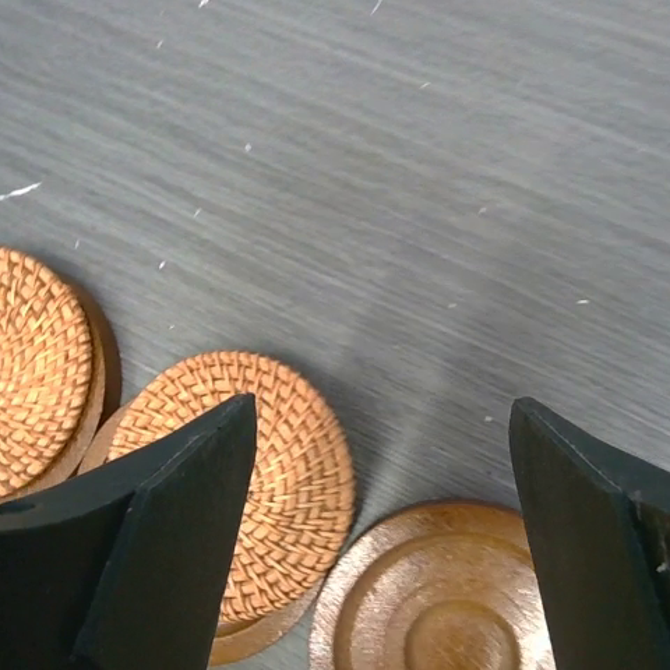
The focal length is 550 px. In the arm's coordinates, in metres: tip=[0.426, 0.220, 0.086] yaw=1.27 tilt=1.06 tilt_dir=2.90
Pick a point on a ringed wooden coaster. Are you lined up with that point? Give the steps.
Ringed wooden coaster: pixel (438, 599)
Where the gripper would land, going straight down: (403, 417)
Gap right in the image ≈ 0.012 m
Gap up in the image ≈ -0.066 m
Image right, in the arm's axes = (cos(yaw), sin(yaw)) = (cos(1.27), sin(1.27)) = (0.296, 0.955)
Image up, in the arm's axes = (-sin(yaw), cos(yaw)) = (-0.955, 0.296)
Move = gap right × image right + gap up × image up = 0.012 × (0.296, 0.955) + (-0.066) × (-0.955, 0.296) = (0.067, -0.008) m
New position = tip + move = (0.426, 0.220) + (0.067, -0.008) = (0.493, 0.212) m
Distance to move = √(0.067² + (-0.008)²) = 0.067 m
Lined up (within 0.02 m)? 0.067 ≥ 0.02, so no
